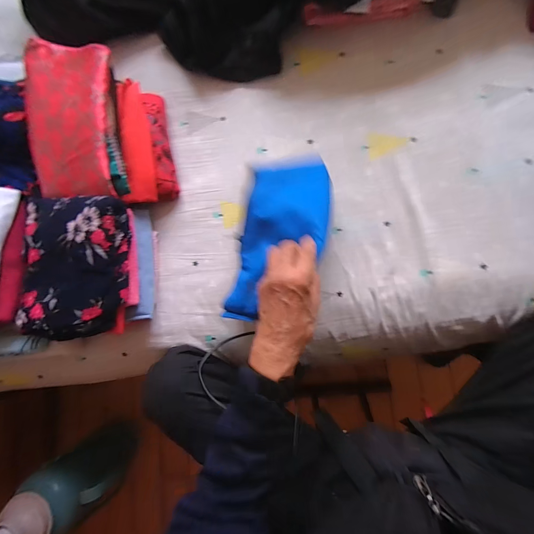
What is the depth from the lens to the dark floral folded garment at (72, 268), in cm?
47.2
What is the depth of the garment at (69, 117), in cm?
49.1
